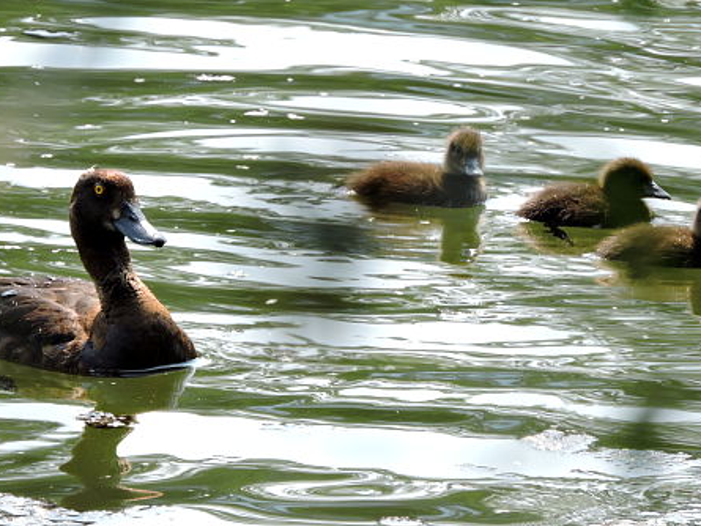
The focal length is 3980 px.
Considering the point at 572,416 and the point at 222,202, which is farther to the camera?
the point at 222,202

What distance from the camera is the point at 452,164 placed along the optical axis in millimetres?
18485

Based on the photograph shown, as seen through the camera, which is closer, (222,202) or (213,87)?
(222,202)

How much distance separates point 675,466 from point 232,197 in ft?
22.1

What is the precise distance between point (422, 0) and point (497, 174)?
19.7 ft

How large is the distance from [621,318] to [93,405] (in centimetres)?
285

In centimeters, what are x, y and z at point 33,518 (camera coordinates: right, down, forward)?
(-81, 66, 1021)

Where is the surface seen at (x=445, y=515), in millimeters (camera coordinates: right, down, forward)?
(246, 657, 10352)

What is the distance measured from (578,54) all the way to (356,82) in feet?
6.71

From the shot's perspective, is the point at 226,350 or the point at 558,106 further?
the point at 558,106

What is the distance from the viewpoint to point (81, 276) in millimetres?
15803

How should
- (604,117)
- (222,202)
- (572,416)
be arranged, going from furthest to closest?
1. (604,117)
2. (222,202)
3. (572,416)

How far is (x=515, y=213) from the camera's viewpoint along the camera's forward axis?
18.6 meters

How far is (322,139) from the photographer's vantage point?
4.52 metres

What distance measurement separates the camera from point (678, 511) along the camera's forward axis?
414 inches

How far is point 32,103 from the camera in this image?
16.9ft

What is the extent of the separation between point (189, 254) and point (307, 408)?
3824 mm

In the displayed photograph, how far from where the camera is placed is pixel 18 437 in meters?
11.9

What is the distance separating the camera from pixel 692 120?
21.5 metres

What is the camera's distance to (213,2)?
25.5 meters

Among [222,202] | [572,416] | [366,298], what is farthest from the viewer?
[222,202]

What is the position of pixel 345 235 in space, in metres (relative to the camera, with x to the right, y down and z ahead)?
(-0.01, -0.03, 4.36)

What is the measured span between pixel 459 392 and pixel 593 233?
5.77 meters
